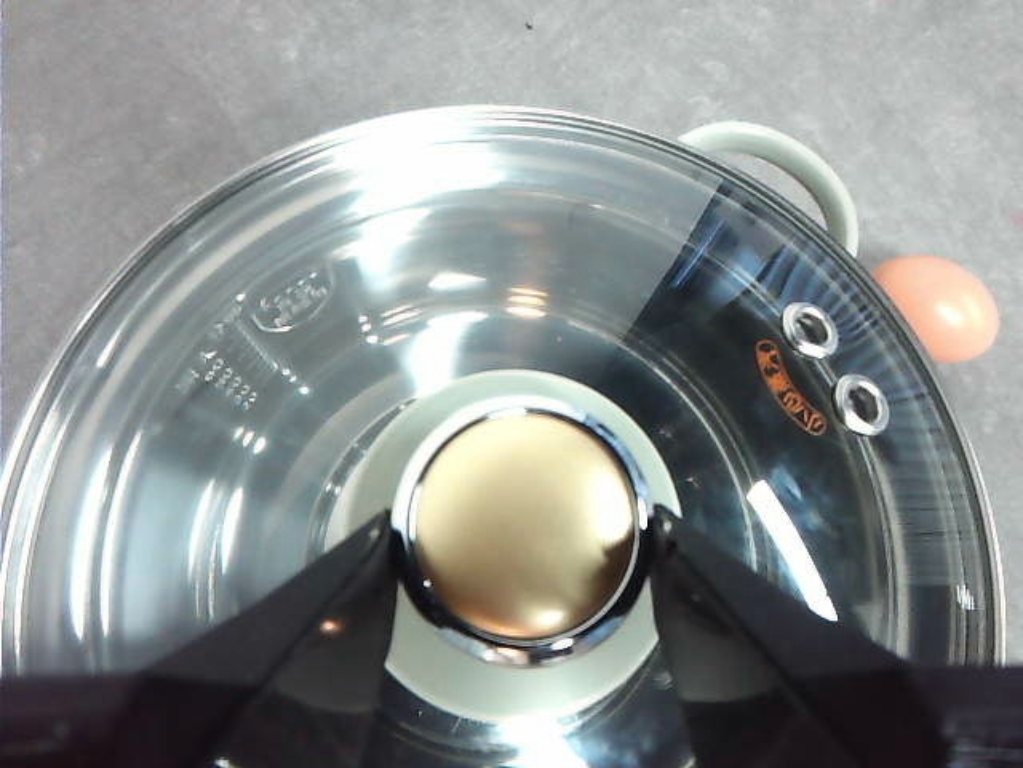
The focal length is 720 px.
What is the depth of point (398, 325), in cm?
23.1
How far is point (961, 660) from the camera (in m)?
0.181
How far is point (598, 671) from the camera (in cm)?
13.8
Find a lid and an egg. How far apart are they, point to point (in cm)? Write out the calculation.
Lid: pixel (417, 276), depth ≈ 22.5 cm
Egg: pixel (950, 308), depth ≈ 32.2 cm
Difference in the image plane ≈ 22.1 cm
Depth difference = 32.2 - 22.5 = 9.7 cm
Total distance = √(difference in the image plane² + depth difference²) = √(22.1² + 9.7²) = 24.1 cm
